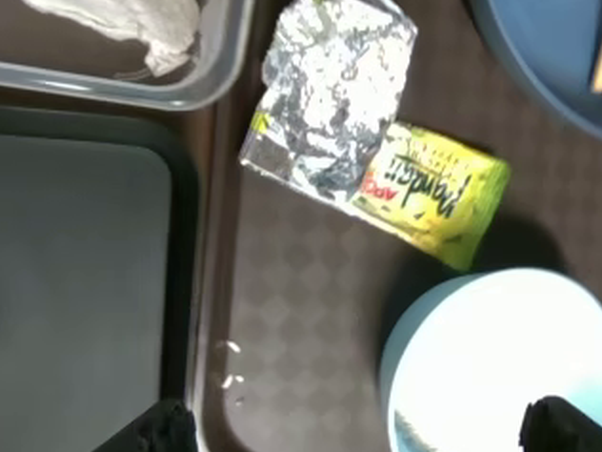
Which is closest to the camera between the spot at pixel (366, 416) and the spot at pixel (46, 168)? the spot at pixel (46, 168)
Please report the distance between the lens and the spot at pixel (166, 212). (Unit: m) ~0.274 meters
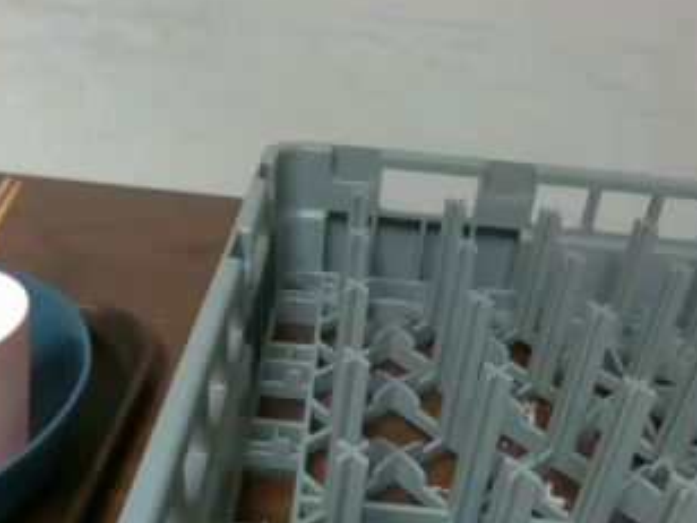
Which is closest to the camera between the spot at pixel (216, 320) and the spot at pixel (541, 492)? the spot at pixel (216, 320)
Please report the distance between the lens and the spot at pixel (670, 146). (Unit: m) ~0.567 meters
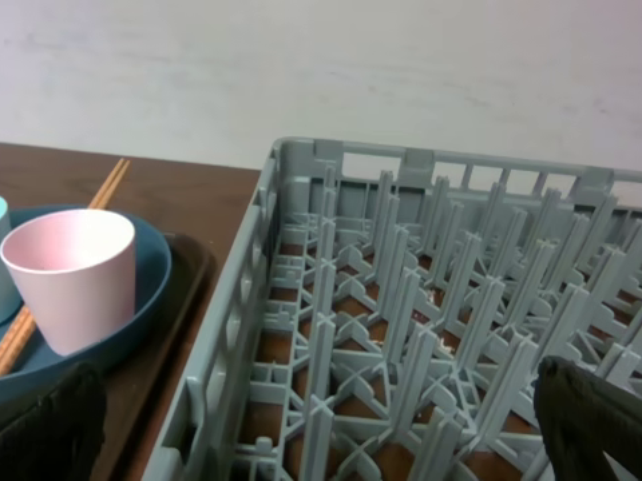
Which is closest to the camera between the spot at pixel (587, 58) and the spot at pixel (593, 311)? the spot at pixel (593, 311)
Please report the distance between the lens and the spot at pixel (183, 242). (Unit: m) ~0.435 meters
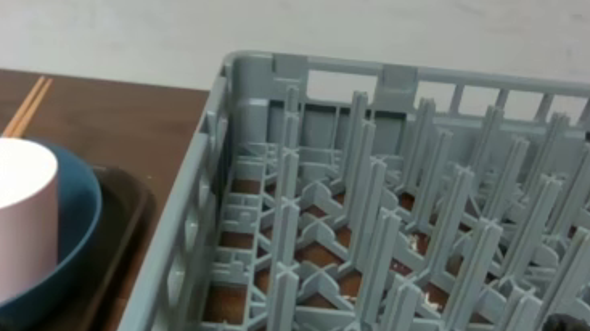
Which is closest to the camera between the spot at pixel (375, 58) and the spot at pixel (359, 103)? the spot at pixel (359, 103)
Please report the distance between the lens and the spot at pixel (500, 39). (Unit: m) ~0.560 meters
